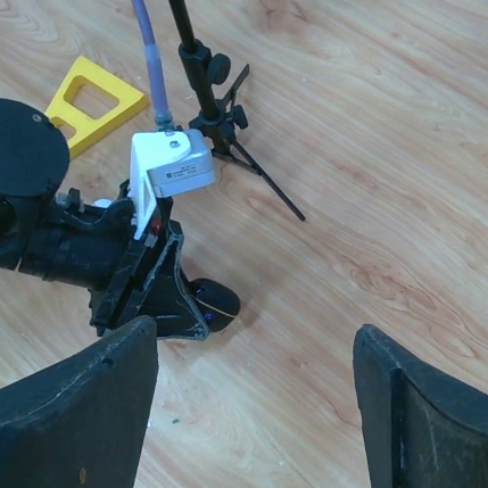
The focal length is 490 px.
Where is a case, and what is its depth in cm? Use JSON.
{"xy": [215, 302], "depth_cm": 40.6}
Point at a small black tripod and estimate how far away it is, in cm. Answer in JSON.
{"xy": [223, 120], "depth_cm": 43.0}
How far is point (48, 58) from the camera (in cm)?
55.7
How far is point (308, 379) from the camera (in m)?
0.430
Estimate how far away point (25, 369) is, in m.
0.451
